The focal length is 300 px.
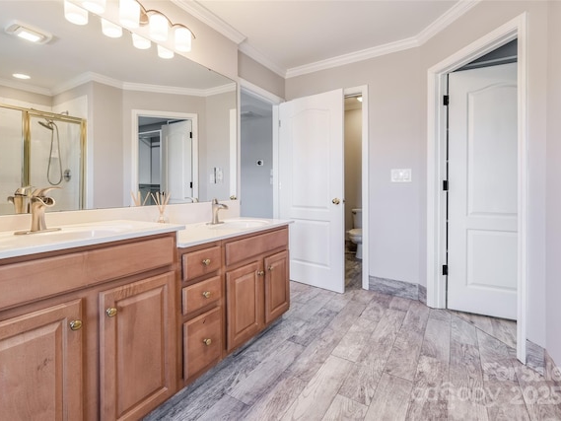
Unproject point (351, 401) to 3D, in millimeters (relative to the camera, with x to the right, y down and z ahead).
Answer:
(338, 916, 1451)

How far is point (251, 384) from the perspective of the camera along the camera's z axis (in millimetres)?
1560

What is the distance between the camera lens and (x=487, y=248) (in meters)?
2.41

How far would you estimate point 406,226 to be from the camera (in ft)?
9.12

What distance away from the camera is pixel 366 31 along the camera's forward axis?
98.9 inches

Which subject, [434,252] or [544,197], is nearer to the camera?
[544,197]

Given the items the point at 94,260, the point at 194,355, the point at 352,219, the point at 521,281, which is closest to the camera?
the point at 94,260

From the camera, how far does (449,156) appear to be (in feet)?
8.23

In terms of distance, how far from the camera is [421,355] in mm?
1862

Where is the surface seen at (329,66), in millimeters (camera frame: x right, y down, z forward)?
(498, -1466, 3076)

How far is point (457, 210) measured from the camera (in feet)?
8.16

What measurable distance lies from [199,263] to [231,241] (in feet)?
0.87

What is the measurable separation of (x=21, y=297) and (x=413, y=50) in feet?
10.3

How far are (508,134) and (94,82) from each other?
9.28 ft

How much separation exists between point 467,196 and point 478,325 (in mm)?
981

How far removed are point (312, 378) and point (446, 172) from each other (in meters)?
1.92

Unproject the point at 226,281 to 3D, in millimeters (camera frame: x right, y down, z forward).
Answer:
(-302, 393, 1652)

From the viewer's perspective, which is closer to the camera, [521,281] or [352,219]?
[521,281]

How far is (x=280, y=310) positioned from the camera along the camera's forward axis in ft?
7.05

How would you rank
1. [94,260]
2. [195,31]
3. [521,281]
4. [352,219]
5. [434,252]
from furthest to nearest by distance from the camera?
1. [352,219]
2. [434,252]
3. [195,31]
4. [521,281]
5. [94,260]

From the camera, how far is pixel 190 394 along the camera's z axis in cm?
147

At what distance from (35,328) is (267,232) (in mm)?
1313

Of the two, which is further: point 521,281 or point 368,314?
point 368,314
